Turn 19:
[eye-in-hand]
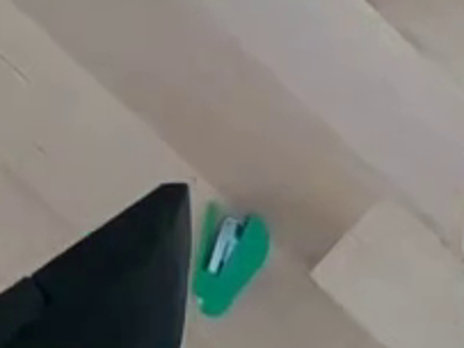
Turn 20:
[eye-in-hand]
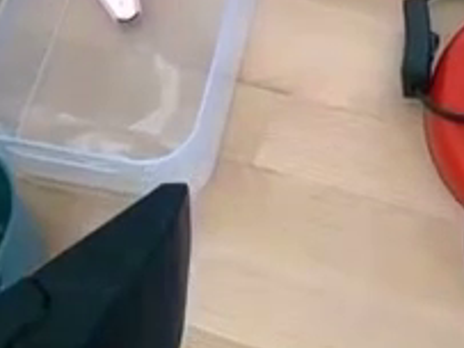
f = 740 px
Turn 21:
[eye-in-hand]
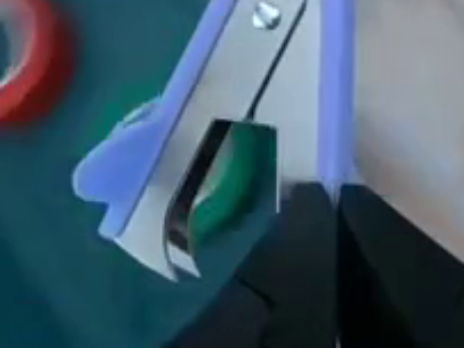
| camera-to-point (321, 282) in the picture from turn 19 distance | 29.3 centimetres. |
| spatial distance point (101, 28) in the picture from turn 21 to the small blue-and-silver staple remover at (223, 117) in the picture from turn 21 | 20.1 centimetres. |
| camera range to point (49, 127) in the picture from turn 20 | 45.1 centimetres. |
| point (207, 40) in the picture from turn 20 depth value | 45.7 centimetres. |
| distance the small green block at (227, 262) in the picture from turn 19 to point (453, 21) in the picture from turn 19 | 12.7 centimetres. |
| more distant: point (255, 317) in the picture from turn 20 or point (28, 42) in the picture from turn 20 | Point (28, 42) in the picture from turn 20. |
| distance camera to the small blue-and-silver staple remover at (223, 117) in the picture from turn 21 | 12.2 centimetres. |
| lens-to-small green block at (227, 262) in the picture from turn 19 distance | 27.7 centimetres. |
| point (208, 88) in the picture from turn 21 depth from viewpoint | 12.3 centimetres. |
